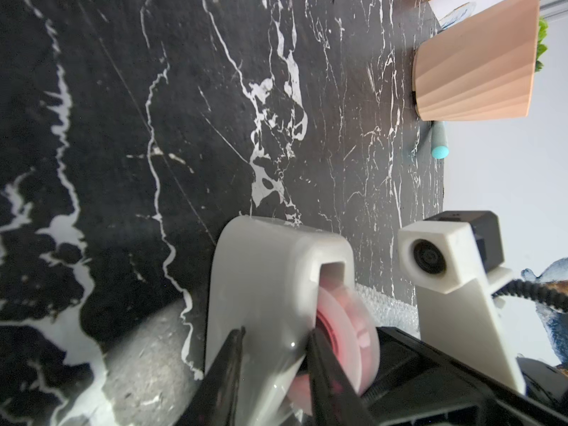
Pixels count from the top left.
The surface at (106, 317) or the surface at (433, 184), farther from camera?
Answer:
The surface at (433, 184).
I want to know how far the surface at (377, 296) is from the camera.
Answer:
289 mm.
Need the closer of the grey tape dispenser at (275, 280) and the surface at (203, 394) to the camera.
Answer:
The surface at (203, 394).
how far away is the surface at (121, 389) from the camera in this shot
Answer:
89 mm.
Which of the surface at (507, 391) and the surface at (82, 96) is the camera farther from?
Answer:
The surface at (507, 391).
The grey tape dispenser at (275, 280) from the surface at (377, 296), distance?
Answer:
240 mm.
